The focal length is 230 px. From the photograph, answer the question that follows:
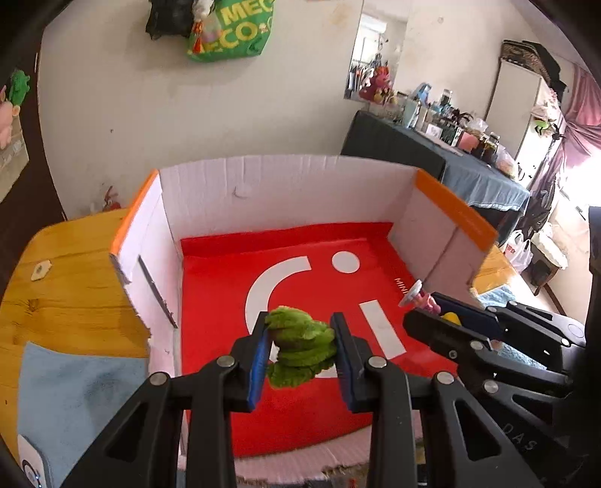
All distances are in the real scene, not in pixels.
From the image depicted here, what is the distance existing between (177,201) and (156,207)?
0.098 ft

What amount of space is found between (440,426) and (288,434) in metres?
0.12

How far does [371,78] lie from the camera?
3.063 ft

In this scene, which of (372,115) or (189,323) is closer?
(189,323)

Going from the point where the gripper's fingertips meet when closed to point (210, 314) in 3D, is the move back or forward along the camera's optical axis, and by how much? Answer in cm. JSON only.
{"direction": "forward", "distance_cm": 6.4}

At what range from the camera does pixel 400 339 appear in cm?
19.5

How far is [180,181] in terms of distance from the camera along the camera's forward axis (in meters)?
0.18

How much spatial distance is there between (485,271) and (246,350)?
401 mm

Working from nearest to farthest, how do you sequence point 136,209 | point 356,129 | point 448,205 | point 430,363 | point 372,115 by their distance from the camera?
point 136,209
point 430,363
point 448,205
point 372,115
point 356,129

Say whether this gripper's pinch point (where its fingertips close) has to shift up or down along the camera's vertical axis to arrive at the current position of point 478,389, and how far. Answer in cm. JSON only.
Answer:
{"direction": "down", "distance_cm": 1.7}

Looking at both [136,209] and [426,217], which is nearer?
[136,209]

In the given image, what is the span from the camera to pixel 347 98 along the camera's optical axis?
1.01 meters

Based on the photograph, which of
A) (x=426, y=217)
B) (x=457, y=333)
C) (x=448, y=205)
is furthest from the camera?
(x=426, y=217)

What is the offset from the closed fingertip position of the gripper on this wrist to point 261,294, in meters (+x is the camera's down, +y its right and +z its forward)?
(-0.002, -0.038, 0.088)

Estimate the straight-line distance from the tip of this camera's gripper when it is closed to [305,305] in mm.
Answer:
87

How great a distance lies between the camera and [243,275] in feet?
0.76

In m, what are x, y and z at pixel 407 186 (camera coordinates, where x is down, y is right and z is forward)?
(-0.090, 0.128, 0.247)

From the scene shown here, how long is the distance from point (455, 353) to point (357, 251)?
19.5cm

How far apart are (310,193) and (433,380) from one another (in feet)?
0.67

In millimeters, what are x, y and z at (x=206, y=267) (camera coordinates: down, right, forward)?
(7, -101, 230)

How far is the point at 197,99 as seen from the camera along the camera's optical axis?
81.0cm

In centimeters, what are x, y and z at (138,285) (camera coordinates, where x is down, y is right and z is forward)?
(1.6, -10.4, 12.0)

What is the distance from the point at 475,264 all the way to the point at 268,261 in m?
0.22

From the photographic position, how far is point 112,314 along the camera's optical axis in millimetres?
178

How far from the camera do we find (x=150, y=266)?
0.14 m

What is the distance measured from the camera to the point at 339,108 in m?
1.05

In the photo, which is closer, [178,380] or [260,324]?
[178,380]
